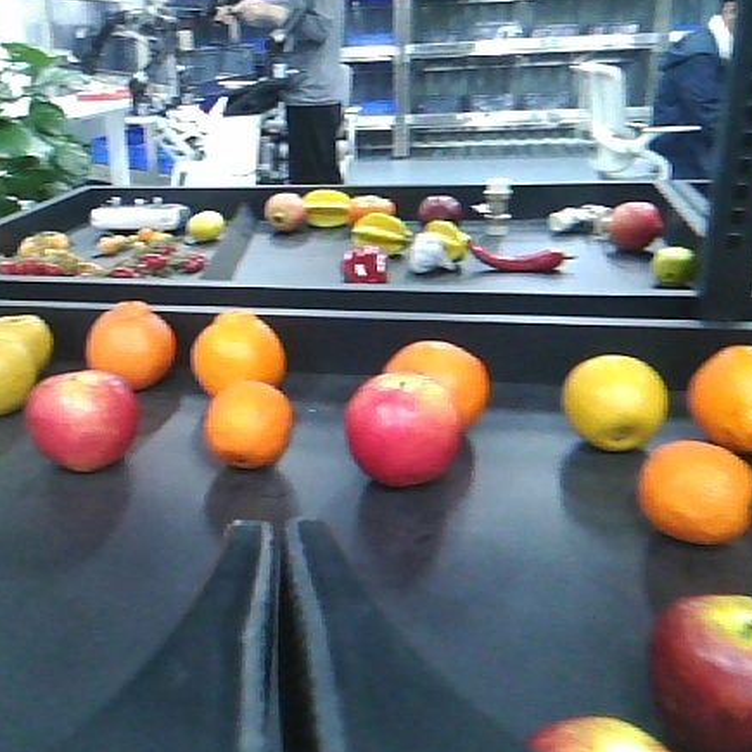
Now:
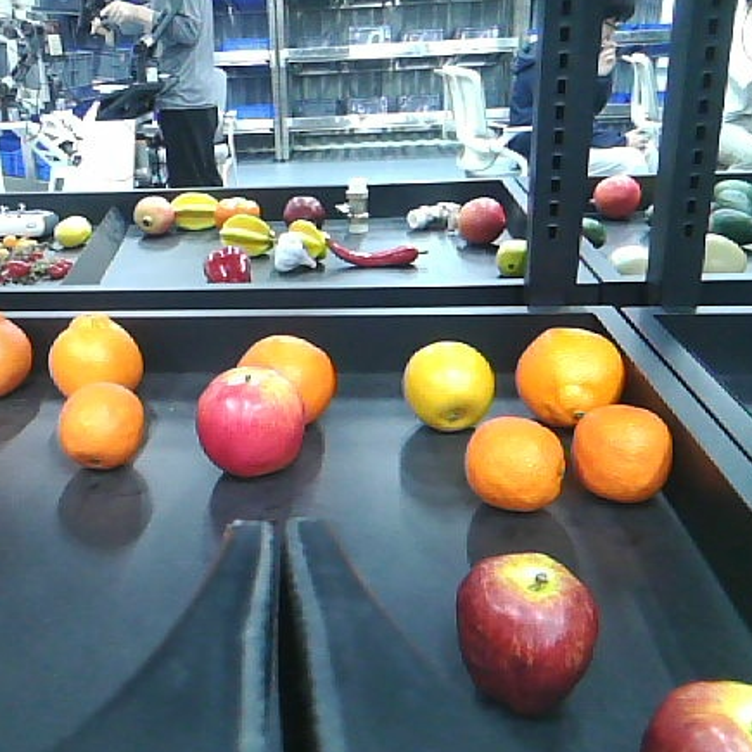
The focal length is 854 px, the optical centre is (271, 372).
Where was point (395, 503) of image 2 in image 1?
[557, 525]
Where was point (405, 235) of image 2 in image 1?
[547, 239]
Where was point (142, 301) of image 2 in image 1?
[280, 299]
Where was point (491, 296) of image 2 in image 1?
[654, 307]
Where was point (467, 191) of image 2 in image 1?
[618, 193]
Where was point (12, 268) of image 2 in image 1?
[149, 261]
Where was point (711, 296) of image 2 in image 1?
out of view
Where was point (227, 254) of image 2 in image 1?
[364, 254]
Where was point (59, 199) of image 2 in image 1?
[192, 193]
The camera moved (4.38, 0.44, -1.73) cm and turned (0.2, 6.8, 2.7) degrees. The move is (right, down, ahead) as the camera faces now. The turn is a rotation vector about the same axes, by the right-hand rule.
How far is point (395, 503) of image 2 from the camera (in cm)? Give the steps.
In image 1: (557, 525)
Lens distortion: small
Without the rotation = (557, 525) rotated by (-0.2, -6.8, -2.7) degrees = (455, 512)
Shift in x = 455 − 395 = 60 px
Pixels from centre = 455 − 271 = 184 px
Depth = (focal length × move right − pixels from centre × move ahead) / shift = (854 × 4.38 − 184 × (-1.73)) / 60 = (3740.52 − (-318.32)) / 60 = 4058.84 / 60 = 67.6 cm
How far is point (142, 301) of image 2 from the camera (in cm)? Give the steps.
In image 1: (280, 299)
Lens distortion: small
Without the rotation = (280, 299) rotated by (-0.2, -6.8, -2.7) degrees = (175, 304)
Shift in x = 175 − 142 = 33 px
Pixels from centre = 175 − 271 = -96 px
Depth = (focal length × move right − pixels from centre × move ahead) / shift = (854 × 4.38 − (-96) × (-1.73)) / 33 = (3740.52 − 166.08) / 33 = 3574.44 / 33 = 108.3 cm
